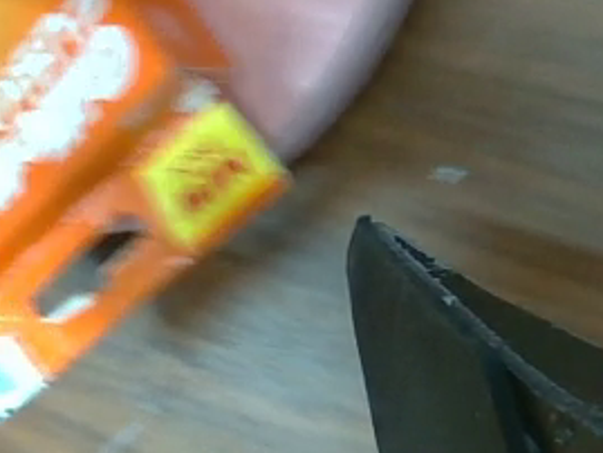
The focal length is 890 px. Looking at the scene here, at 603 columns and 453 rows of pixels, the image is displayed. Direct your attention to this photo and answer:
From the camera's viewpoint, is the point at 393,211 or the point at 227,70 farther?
the point at 393,211

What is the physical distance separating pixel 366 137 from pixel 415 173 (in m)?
0.01

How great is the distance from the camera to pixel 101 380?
24.0 centimetres

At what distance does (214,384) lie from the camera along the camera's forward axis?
22.4 centimetres

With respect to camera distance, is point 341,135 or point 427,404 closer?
point 427,404

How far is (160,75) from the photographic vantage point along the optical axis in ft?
0.55

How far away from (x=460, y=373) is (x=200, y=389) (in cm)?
13.7

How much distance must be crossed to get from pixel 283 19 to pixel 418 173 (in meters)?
0.05

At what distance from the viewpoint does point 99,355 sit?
0.24 metres

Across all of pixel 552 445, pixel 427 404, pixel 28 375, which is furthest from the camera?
pixel 28 375

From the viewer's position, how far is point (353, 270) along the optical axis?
0.15 meters

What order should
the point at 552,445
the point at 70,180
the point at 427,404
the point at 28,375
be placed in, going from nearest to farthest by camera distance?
the point at 552,445
the point at 427,404
the point at 70,180
the point at 28,375

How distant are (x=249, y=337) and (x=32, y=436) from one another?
81 mm

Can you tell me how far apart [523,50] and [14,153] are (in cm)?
10.7

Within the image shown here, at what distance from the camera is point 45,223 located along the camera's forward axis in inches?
7.21

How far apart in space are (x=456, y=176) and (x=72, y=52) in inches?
3.32

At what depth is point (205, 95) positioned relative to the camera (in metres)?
0.17

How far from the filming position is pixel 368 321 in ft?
0.46

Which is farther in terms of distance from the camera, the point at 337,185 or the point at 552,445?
the point at 337,185

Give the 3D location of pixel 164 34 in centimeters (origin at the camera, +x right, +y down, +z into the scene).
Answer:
(-2.7, -3.8, 17.1)

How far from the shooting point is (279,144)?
0.593ft

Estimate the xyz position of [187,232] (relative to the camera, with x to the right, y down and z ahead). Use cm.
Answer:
(-2.3, 0.1, 17.9)

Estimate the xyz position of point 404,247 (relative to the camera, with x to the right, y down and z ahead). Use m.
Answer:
(0.015, 0.003, 0.132)
